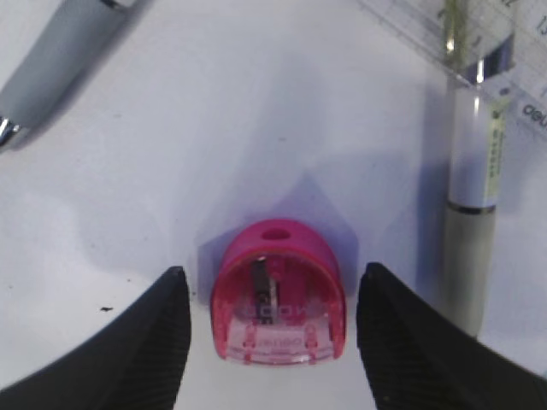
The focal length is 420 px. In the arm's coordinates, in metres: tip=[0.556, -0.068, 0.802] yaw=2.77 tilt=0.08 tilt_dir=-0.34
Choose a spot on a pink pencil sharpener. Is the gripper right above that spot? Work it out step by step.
Pink pencil sharpener: at (278, 301)
Spot straight below the gripper: (270, 276)
Offset right in the picture ~ 0.003 m
Offset up in the picture ~ -0.001 m
Picture right, in the arm's axes = (cos(yaw), sin(yaw)) = (cos(2.77), sin(2.77)) = (-0.932, 0.363)
Picture up, in the arm's axes = (-sin(yaw), cos(yaw)) = (-0.363, -0.932)
Move = offset right * picture right + offset up * picture up = 0.003 * (-0.932, 0.363) + (-0.001) * (-0.363, -0.932) = (-0.002, 0.002) m
New position = tip + move = (0.556, -0.068) + (-0.002, 0.002) = (0.554, -0.066) m
Length of the move = sqrt((-0.002)**2 + 0.002**2) = 0.003 m
Lined up (within 0.02 m)? 0.003 < 0.02, so yes
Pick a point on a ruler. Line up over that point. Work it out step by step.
Ruler: at (414, 20)
Spot straight below the gripper: (270, 276)
Offset right in the picture ~ 0.034 m
Offset up in the picture ~ 0.068 m
Picture right, in the arm's axes = (cos(yaw), sin(yaw)) = (cos(2.77), sin(2.77)) = (-0.932, 0.363)
Picture up, in the arm's axes = (-sin(yaw), cos(yaw)) = (-0.363, -0.932)
Move = offset right * picture right + offset up * picture up = 0.034 * (-0.932, 0.363) + 0.068 * (-0.363, -0.932) = (-0.056, -0.051) m
New position = tip + move = (0.556, -0.068) + (-0.056, -0.051) = (0.500, -0.119) m
Length of the move = sqrt((-0.056)**2 + (-0.051)**2) = 0.076 m
Lined up before the move (within 0.02 m)? 0.076 >= 0.02, so no
